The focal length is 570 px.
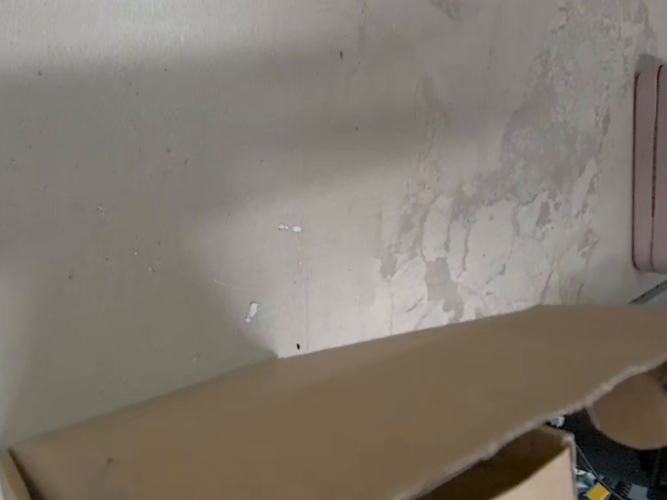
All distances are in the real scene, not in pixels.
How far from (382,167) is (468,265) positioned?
0.100 metres

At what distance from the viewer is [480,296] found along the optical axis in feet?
1.427

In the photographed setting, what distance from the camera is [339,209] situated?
346mm

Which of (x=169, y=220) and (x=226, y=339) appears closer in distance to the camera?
(x=169, y=220)

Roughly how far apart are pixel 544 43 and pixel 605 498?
0.348 m

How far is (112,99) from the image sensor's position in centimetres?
25.2

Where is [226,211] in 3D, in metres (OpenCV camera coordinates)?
(-0.057, -0.018, 0.292)

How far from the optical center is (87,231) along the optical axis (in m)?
0.241

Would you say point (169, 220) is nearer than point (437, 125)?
Yes

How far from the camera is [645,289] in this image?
0.598 meters

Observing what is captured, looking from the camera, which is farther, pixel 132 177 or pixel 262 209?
pixel 262 209

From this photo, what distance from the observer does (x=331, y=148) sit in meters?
0.343

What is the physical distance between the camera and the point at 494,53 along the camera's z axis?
0.451 metres

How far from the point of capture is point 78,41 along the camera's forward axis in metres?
0.242

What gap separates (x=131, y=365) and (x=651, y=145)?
0.493 meters

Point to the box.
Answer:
(375, 477)

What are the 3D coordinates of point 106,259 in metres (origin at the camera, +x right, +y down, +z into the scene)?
(-0.105, 0.004, 0.247)
